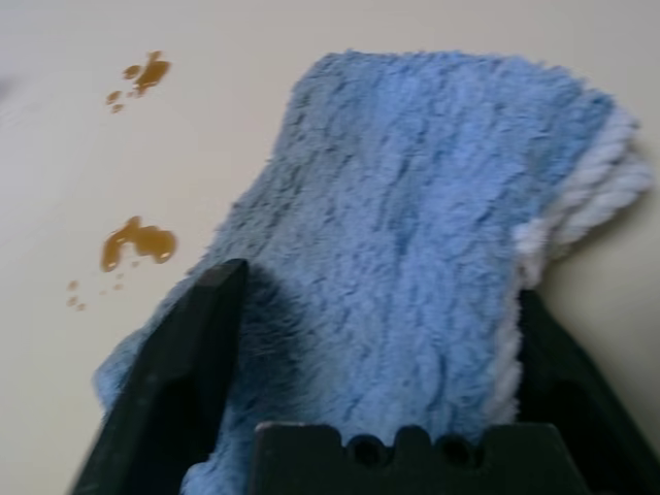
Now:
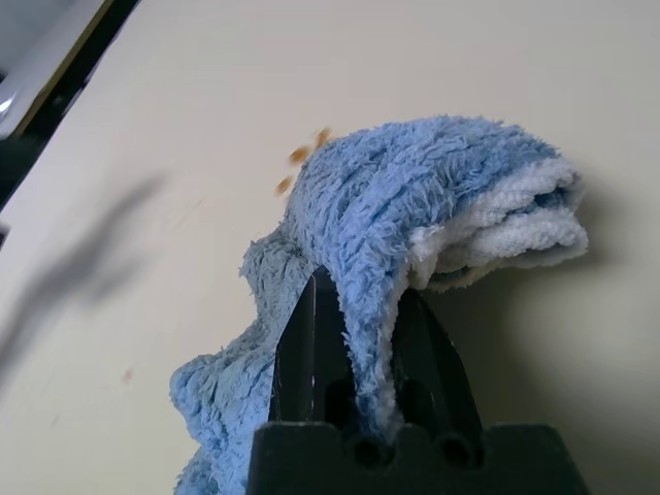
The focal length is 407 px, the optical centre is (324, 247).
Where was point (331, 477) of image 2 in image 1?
on the gripper
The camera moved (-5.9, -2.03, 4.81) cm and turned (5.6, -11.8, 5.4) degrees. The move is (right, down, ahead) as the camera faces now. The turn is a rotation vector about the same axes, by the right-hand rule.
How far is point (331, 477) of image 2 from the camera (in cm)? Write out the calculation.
In image 1: it moves with the camera, so can't triangulate
Depth ≈ 5.7 cm
